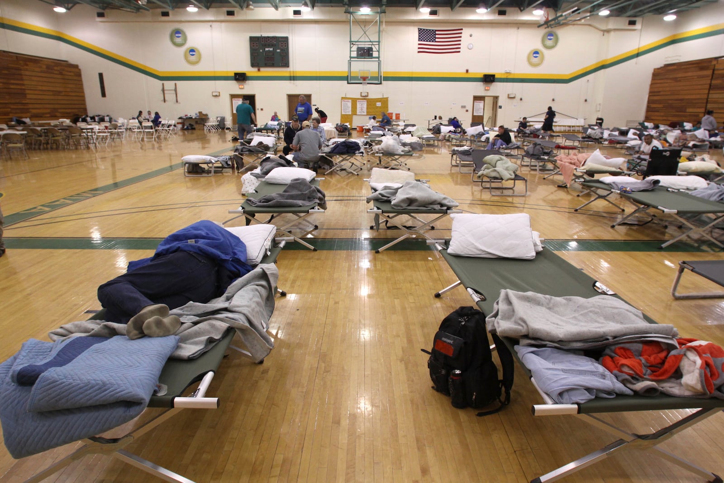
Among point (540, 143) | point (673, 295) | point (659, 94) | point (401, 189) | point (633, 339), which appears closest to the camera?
point (633, 339)

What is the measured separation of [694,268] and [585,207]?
3691mm

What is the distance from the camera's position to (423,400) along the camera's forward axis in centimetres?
233

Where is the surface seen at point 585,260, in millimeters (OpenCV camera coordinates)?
(2286, 190, 4363)

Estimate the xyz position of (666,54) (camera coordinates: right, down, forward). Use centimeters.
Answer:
(1354, -832, 1894)

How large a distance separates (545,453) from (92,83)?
23.9m

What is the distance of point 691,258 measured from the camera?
14.6ft

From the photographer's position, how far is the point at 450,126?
16.9m

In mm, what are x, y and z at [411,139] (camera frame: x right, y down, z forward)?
(1340, -2791, 11633)

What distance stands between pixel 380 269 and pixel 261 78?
1810 centimetres

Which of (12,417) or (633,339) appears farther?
(633,339)

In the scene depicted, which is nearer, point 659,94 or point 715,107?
point 715,107

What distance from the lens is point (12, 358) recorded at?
1.78 metres

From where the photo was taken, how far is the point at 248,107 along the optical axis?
37.7 feet

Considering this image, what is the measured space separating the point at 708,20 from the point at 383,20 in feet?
42.1

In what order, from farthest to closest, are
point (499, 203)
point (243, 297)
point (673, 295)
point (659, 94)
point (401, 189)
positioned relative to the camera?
point (659, 94), point (499, 203), point (401, 189), point (673, 295), point (243, 297)

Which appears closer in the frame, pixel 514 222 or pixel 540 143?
pixel 514 222

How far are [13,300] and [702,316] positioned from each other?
5.40 meters

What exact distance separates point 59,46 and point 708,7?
27215 mm

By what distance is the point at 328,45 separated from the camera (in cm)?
1927

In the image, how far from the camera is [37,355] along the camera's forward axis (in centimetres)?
179

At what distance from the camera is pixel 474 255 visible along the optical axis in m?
3.28

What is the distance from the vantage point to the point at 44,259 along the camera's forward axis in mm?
4316
